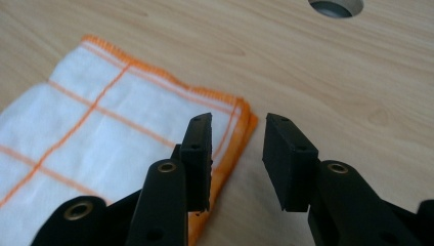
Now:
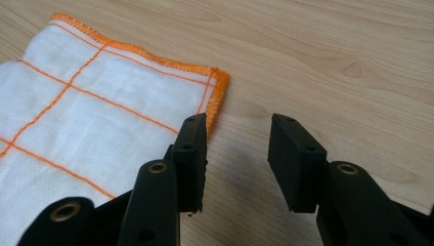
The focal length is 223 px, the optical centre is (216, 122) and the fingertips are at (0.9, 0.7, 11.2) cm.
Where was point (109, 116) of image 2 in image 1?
[136, 142]
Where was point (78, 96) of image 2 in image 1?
[103, 119]
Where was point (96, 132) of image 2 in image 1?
[123, 158]
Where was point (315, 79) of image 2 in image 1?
[341, 125]
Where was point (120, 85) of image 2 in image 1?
[145, 109]
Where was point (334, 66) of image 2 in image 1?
[360, 111]
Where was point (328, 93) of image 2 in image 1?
[353, 141]
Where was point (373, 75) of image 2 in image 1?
[399, 124]
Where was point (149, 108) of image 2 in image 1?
[175, 135]
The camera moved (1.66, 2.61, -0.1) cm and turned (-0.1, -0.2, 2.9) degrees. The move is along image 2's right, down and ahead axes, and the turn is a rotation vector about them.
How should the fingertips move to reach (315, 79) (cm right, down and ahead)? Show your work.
In image 1: (341, 125)
Lens distortion: small
Without the rotation = (341, 125) rotated by (0.1, 0.2, -2.9) degrees = (342, 118)
Shift in y = 118 - 79 = 39 px
Pixels from centre = 118 - 122 = -4 px
Depth = (focal length * move down - pixels from centre * move ahead) / shift = (223 * 2.61 - (-4) * (-0.1)) / 39 = (582.03 - 0.4) / 39 = 581.63 / 39 = 14.9 cm
Right of the camera = (x - centre x) * depth / focal length = (315 - 216) * 14.9 / 223 = 6.6 cm
Down from the camera = (y - centre y) * depth / focal length = (79 - 122) * 14.9 / 223 = -2.9 cm
Offset = (right, down, depth) - fingertips = (6.6, -2.9, 14.9) - (0.9, 0.7, 11.2) = (5.7, -3.6, 3.7) cm
If I closed now, would that point be between the fingertips? no
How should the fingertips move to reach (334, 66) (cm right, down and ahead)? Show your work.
In image 1: (360, 111)
Lens distortion: small
Without the rotation = (360, 111) rotated by (0.1, 0.2, -2.9) degrees = (360, 103)
Shift in y = 103 - 66 = 37 px
Pixels from centre = 103 - 122 = -19 px
Depth = (focal length * move down - pixels from centre * move ahead) / shift = (223 * 2.61 - (-19) * (-0.1)) / 37 = (582.03 - 1.9) / 37 = 580.13 / 37 = 15.7 cm
Right of the camera = (x - centre x) * depth / focal length = (334 - 216) * 15.7 / 223 = 8.3 cm
Down from the camera = (y - centre y) * depth / focal length = (66 - 122) * 15.7 / 223 = -3.9 cm
Offset = (right, down, depth) - fingertips = (8.3, -3.9, 15.7) - (0.9, 0.7, 11.2) = (7.4, -4.6, 4.5) cm
If I closed now, would that point be between the fingertips? no
